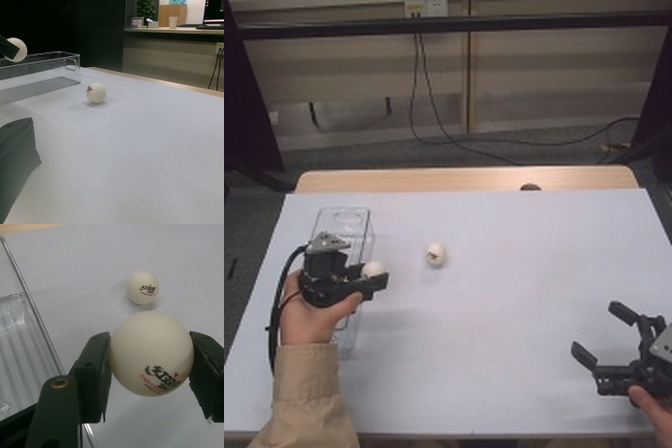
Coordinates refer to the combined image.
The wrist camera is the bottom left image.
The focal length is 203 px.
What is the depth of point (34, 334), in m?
0.211
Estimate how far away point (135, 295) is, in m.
0.232
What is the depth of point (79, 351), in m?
0.209
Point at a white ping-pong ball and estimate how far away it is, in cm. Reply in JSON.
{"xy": [151, 353], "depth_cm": 6.7}
